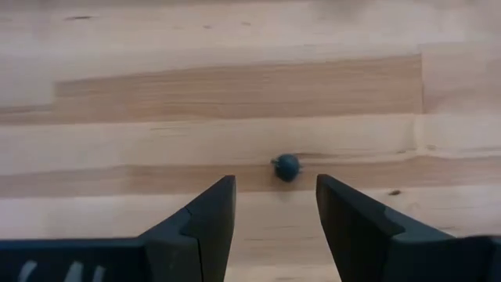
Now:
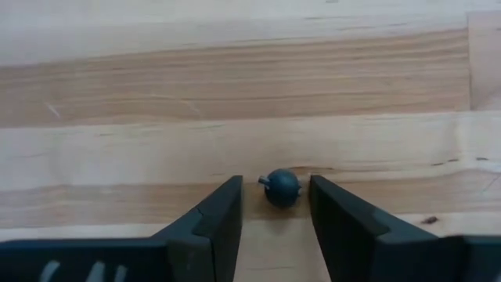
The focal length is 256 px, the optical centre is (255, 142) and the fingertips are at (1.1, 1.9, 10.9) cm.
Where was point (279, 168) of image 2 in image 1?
[285, 153]
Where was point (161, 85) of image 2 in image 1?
[198, 93]
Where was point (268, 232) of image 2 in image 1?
[275, 200]
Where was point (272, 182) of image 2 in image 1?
[280, 162]
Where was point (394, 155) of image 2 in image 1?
[368, 145]
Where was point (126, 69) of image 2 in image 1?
[174, 81]
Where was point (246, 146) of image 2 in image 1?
[260, 137]
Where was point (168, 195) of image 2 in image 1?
[204, 173]
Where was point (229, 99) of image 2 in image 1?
[247, 104]
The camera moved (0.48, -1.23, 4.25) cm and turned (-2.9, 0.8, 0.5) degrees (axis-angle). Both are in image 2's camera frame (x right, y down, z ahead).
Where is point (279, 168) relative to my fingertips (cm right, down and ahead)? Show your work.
Same point in image 1: (285, 153)
Lens distortion: small
With the camera's turn undone = (285, 153) rotated by (2.9, -0.8, -0.5) degrees = (281, 140)
Disparity in y = 140 − 168 = -28 px
Pixels from centre = 140 − 142 = -2 px
Depth = (focal length × move down − pixels from centre × move ahead) ÷ disparity = (256 × (-1.23) − (-2) × 4.25) ÷ (-28) = (-314.88 − (-8.5)) ÷ (-28) = -306.38 ÷ (-28) = 10.9 cm
Right of the camera = (x − centre x) × depth ÷ focal length = (279 − 255) × 10.9 ÷ 256 = 1.0 cm
Down from the camera = (y − centre y) × depth ÷ focal length = (168 − 142) × 10.9 ÷ 256 = 1.1 cm
From the fingertips = (right, down, depth) − fingertips = (1.0, 1.1, 10.9) − (1.1, 1.9, 10.9) = (-0.1, -0.8, 0.0) cm
Between the fingers? yes
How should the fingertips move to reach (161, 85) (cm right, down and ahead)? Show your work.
Same point in image 1: (198, 93)
Lens distortion: small
With the camera's turn undone = (198, 93) rotated by (2.9, -0.8, -0.5) degrees = (193, 80)
Disparity in x = 193 − 161 = 32 px
Pixels from centre = 193 − 255 = -62 px
Depth = (focal length × move right − pixels from centre × move ahead) ÷ disparity = (256 × 0.48 − (-62) × 4.25) ÷ 32 = (122.88 − (-263.5)) ÷ 32 = 386.38 ÷ 32 = 12.1 cm
Right of the camera = (x − centre x) × depth ÷ focal length = (161 − 255) × 12.1 ÷ 256 = -4.4 cm
Down from the camera = (y − centre y) × depth ÷ focal length = (85 − 142) × 12.1 ÷ 256 = -2.7 cm
From the fingertips = (right, down, depth) − fingertips = (-4.4, -2.7, 12.1) − (1.1, 1.9, 10.9) = (-5.5, -4.6, 1.2) cm
Between the fingers? no
